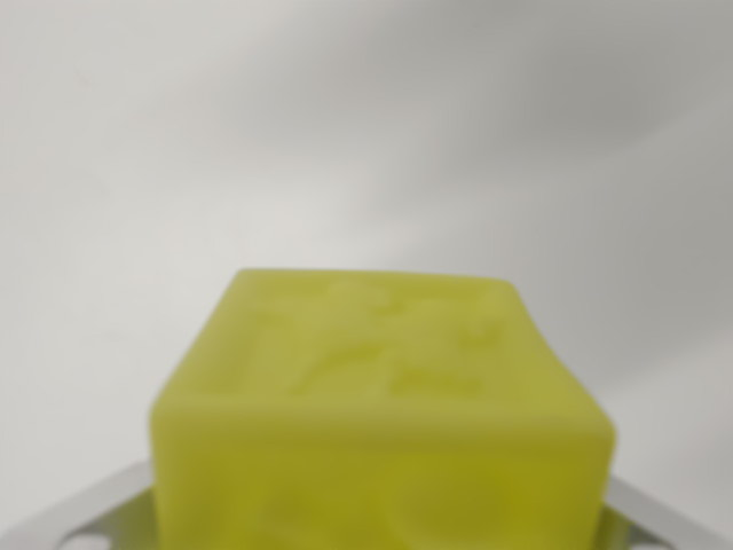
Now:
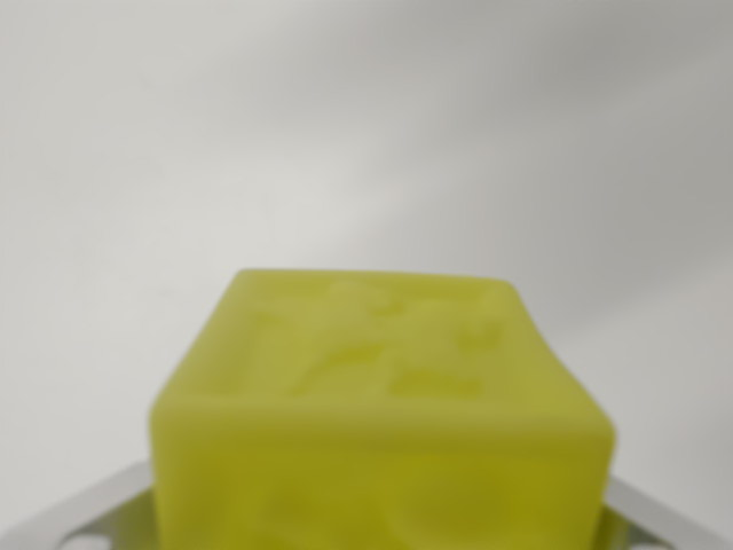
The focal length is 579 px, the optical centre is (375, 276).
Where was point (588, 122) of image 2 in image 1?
[640, 127]
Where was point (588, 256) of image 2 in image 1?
[636, 292]
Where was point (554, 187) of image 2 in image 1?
[596, 208]
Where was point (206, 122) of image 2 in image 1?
[161, 128]
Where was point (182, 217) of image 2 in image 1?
[134, 246]
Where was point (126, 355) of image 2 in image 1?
[70, 412]
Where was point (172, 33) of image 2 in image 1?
[115, 17]
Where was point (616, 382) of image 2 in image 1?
[667, 442]
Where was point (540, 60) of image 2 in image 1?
[581, 49]
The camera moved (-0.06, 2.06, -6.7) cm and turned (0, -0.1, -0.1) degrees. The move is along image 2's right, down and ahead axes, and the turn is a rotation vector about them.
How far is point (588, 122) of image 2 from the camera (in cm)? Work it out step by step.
Match in image 1: (640, 127)
Lens distortion: small
Corrected for the turn = (640, 127) rotated by (0, 0.1, 0.1) degrees = (641, 127)
Shift in x = 641 − 588 = 53 px
Pixels from centre = 641 − 375 = 266 px
Depth = (focal length × move right − pixels from centre × move ahead) ÷ shift = (579 × (-0.06) − 266 × (-6.7)) ÷ 53 = (-34.74 − (-1782.2)) ÷ 53 = 1747.46 ÷ 53 = 33.0 cm
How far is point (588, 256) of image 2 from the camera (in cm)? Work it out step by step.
Match in image 1: (636, 292)
Lens distortion: small
Corrected for the turn = (636, 292) rotated by (0, 0.1, 0.1) degrees = (637, 292)
Shift in x = 637 − 588 = 49 px
Pixels from centre = 637 − 375 = 262 px
Depth = (focal length × move right − pixels from centre × move ahead) ÷ shift = (579 × (-0.06) − 262 × (-6.7)) ÷ 49 = (-34.74 − (-1755.4)) ÷ 49 = 1720.66 ÷ 49 = 35.1 cm
